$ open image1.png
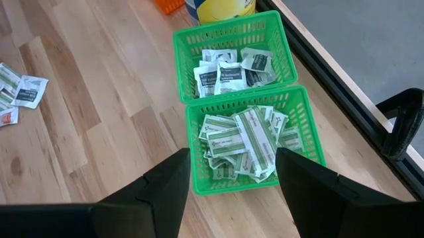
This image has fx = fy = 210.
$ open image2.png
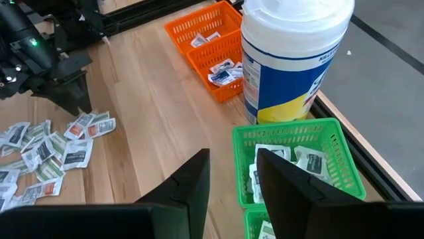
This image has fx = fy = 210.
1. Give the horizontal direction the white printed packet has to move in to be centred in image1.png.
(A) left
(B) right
B
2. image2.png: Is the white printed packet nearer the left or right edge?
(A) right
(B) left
B
